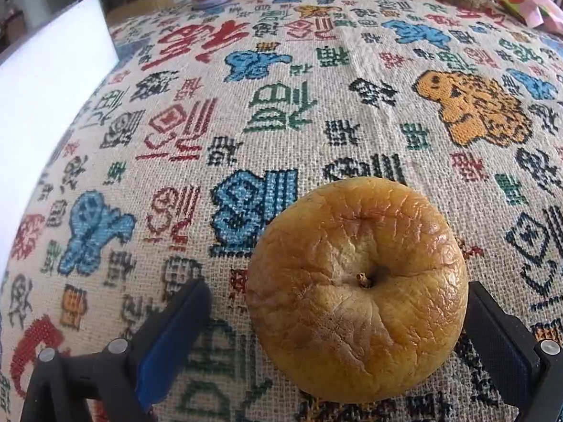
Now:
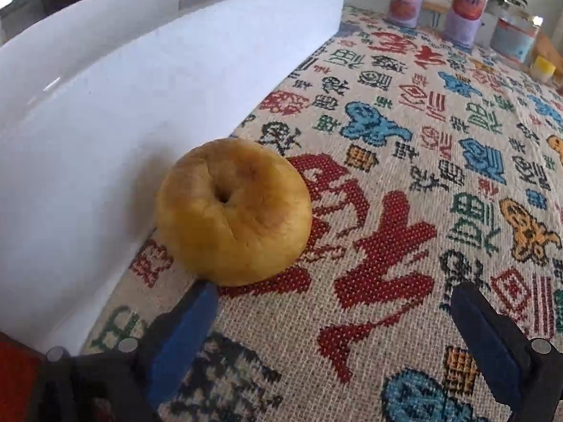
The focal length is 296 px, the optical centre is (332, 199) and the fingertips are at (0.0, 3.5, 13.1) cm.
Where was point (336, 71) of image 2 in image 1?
[84, 141]
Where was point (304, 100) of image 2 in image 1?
[41, 221]
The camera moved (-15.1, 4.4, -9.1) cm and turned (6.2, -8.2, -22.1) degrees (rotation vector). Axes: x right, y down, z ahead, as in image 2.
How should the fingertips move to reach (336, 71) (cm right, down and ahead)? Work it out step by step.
Same point in image 1: (84, 141)
Lens distortion: too large to triangulate
Estimated depth ≈ 29.8 cm
Right of the camera ≈ 0.4 cm
Down from the camera ≈ -13.8 cm
Offset = (right, down, depth) - fingertips = (0.4, -13.8, 29.8) - (0.0, 3.5, 13.1) = (0.4, -17.3, 16.7) cm
Would closing now pinch that exact spot? no
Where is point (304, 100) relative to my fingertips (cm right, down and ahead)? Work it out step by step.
Same point in image 1: (41, 221)
Lens distortion: too large to triangulate
Estimated depth ≈ 24.8 cm
Right of the camera ≈ -2.4 cm
Down from the camera ≈ -8.7 cm
Offset = (right, down, depth) - fingertips = (-2.4, -8.7, 24.8) - (0.0, 3.5, 13.1) = (-2.4, -12.2, 11.7) cm
Would closing now pinch that exact spot? no
